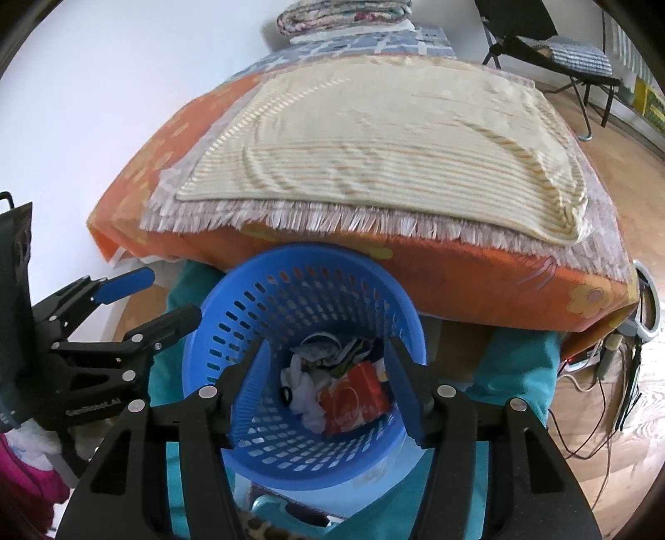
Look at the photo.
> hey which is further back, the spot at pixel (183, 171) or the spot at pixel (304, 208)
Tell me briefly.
The spot at pixel (183, 171) is further.
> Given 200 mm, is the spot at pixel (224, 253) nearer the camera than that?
No
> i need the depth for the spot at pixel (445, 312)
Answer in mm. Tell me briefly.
Depth: 270 mm.
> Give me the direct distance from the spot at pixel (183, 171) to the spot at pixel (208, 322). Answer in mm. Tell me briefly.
Just about 238 mm.
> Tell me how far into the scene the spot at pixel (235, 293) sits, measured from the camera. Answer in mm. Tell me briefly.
The camera is 290 mm from the spot at pixel (235, 293).
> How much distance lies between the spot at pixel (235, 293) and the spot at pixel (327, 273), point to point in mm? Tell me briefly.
I get 111 mm.
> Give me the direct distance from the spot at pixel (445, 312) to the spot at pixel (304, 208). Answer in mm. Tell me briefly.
It's about 192 mm.
